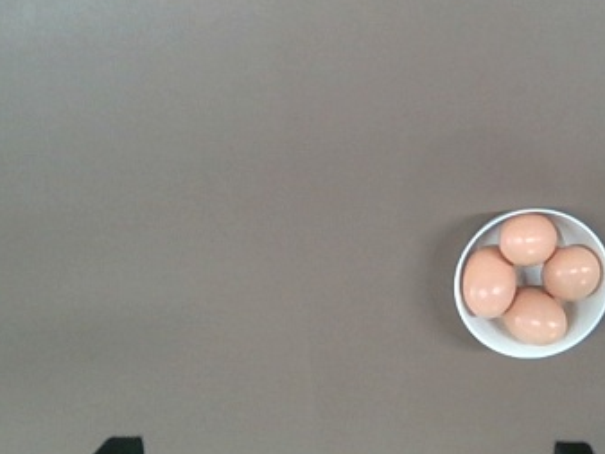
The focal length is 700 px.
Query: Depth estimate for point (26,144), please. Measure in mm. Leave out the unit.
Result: 577
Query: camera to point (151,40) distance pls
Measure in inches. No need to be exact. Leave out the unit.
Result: 21
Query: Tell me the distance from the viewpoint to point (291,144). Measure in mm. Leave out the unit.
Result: 547
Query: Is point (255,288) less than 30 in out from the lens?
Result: Yes
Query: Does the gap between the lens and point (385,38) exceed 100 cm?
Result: No
